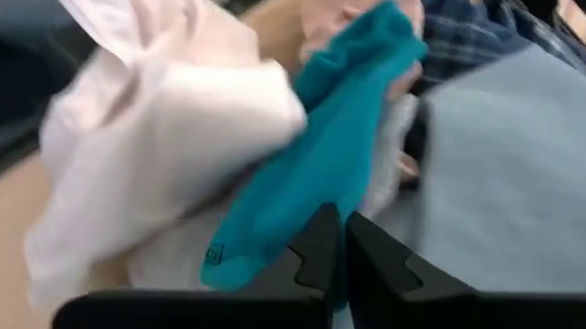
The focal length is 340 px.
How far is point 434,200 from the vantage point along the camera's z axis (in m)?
0.144

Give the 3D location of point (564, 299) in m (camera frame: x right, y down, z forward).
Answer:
(0.028, 0.014, 0.033)

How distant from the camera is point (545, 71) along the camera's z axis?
0.564ft

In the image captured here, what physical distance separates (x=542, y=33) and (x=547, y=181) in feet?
0.612

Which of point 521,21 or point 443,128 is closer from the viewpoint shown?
point 443,128

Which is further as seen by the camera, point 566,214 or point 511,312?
point 566,214

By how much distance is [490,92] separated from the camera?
0.168 m

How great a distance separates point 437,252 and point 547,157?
0.229ft

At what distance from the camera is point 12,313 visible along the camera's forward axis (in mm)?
180

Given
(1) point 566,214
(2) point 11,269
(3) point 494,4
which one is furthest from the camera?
(3) point 494,4

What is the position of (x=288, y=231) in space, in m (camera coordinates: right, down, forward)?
(-0.001, 0.021, 0.106)

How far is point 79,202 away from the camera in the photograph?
125mm

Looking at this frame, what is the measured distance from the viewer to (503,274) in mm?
133

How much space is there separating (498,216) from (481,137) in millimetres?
38

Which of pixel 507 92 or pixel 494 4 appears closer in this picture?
pixel 507 92

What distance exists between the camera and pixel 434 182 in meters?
0.147

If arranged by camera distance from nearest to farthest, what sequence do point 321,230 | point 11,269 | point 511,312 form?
point 511,312
point 321,230
point 11,269

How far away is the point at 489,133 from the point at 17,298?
0.260 meters

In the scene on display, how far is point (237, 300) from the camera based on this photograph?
3.3cm

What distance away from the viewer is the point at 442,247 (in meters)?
0.137

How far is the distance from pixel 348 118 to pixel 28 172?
198mm

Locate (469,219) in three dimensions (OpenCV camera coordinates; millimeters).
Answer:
(76, 24, 141)
